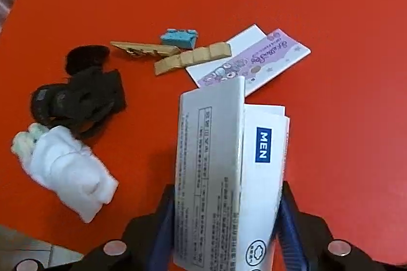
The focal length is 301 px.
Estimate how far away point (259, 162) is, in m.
0.092
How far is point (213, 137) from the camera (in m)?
0.097
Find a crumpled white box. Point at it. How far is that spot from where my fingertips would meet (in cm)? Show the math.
Where the fingertips would meet: at (226, 201), depth ~ 12.9 cm
Crumpled white box: at (224, 183), depth ~ 8.9 cm
Forward = object depth - fingertip depth = 8.9 - 12.9 = -4.0 cm
Right of the fingertips ~ -0.1 cm
Down from the fingertips ~ -1.7 cm
Total distance = sqrt(forward**2 + right**2 + down**2) = sqrt((-4.0)**2 + (-0.1)**2 + (-1.7)**2) = 4.3 cm
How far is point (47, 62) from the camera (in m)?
0.262
